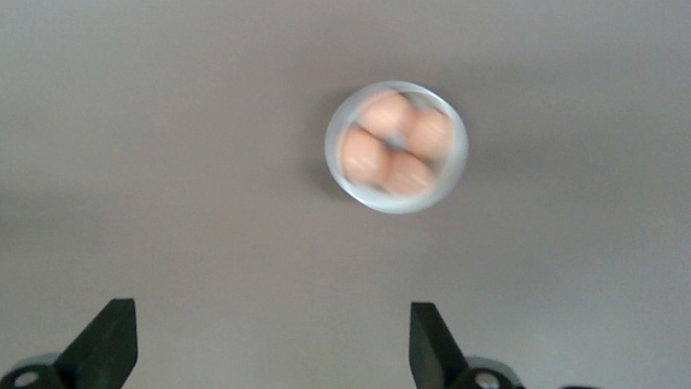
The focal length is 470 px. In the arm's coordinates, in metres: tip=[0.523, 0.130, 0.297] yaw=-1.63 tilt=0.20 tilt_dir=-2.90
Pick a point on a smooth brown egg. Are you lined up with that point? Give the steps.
Smooth brown egg: pixel (386, 116)
Going straight down, the gripper lands at: (274, 111)
Error right in the picture ~ 0.097 m
Error up in the picture ~ 0.005 m
Picture right, in the arm's axes = (cos(yaw), sin(yaw)) = (cos(-1.63), sin(-1.63)) = (-0.059, -0.998)
Picture up, in the arm's axes = (-sin(yaw), cos(yaw)) = (0.998, -0.059)
Move = error right * picture right + error up * picture up = 0.097 * (-0.059, -0.998) + 0.005 * (0.998, -0.059) = (-0.001, -0.097) m
Target = tip + move = (0.523, 0.130) + (-0.001, -0.097) = (0.522, 0.033) m
Length of the move = sqrt((-0.001)**2 + (-0.097)**2) = 0.097 m
Lined up (within 0.02 m)? 0.097 >= 0.02, so no
